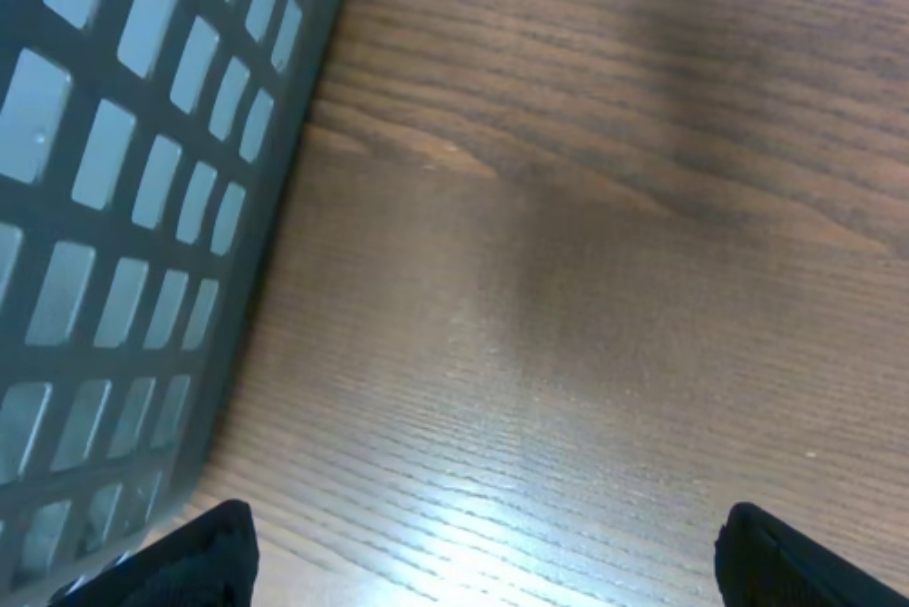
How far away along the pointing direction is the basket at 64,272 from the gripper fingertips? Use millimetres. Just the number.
65
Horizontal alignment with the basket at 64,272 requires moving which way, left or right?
left
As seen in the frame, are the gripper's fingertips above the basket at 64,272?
no
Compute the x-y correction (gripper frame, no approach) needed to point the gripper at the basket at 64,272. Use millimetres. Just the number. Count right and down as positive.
(-103, -21)
